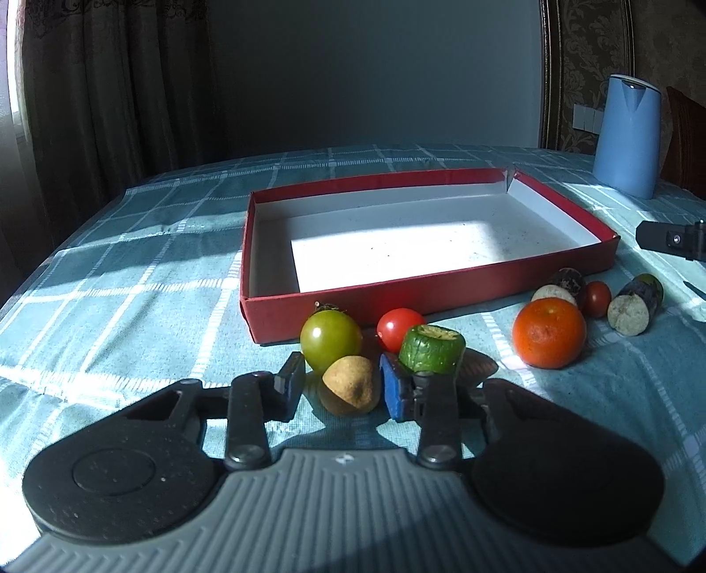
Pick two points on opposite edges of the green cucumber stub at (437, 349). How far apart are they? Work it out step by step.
True span ≈ 2.6 cm
Edges: (401, 347), (463, 351)
Apparent span = sqrt((463 - 401)^2 + (351 - 347)^2) = 62 px
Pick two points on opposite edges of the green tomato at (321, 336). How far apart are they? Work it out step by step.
True span ≈ 3.0 cm
Edges: (301, 348), (353, 320)
Apparent span = sqrt((353 - 301)^2 + (348 - 320)^2) = 59 px
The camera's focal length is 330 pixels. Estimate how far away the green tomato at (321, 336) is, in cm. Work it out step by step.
Depth = focal length * true span / apparent span = 330 * 3.0 / 59 = 16.8 cm
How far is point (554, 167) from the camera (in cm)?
51.6
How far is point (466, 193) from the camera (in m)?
0.365
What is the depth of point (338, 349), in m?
0.156
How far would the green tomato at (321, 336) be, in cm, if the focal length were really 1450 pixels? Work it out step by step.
Depth = focal length * true span / apparent span = 1450 * 3.0 / 59 = 73.7 cm
